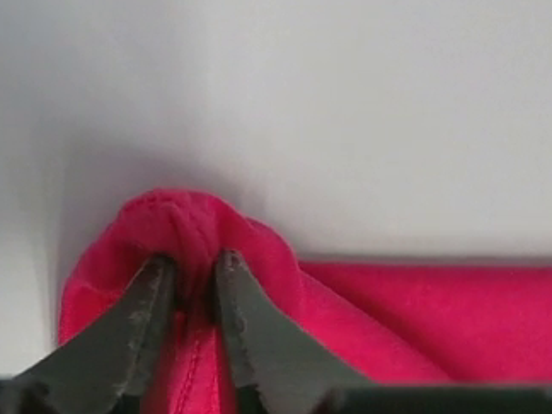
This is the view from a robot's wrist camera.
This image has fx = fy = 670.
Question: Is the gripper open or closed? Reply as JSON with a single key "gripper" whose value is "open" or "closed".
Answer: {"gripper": "closed"}

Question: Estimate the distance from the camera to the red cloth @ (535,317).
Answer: Maybe 0.217 m.

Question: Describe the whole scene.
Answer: Two dark gripper fingers reach in from the bottom of the view and pinch a fold of bright pinkish-red cloth. The cloth is bunched up between the fingertips and stretches off to the right, with a line of stitching visible on it. Behind it is a plain, pale grey-white surface.

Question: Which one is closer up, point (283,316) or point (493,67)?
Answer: Point (283,316) is closer.

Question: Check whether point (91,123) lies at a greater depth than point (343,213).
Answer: no

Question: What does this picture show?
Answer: It shows a gripper with dark fingers pinching a piece of bright pinkish-red fabric against a plain, pale background.

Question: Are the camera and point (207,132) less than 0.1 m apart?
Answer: no

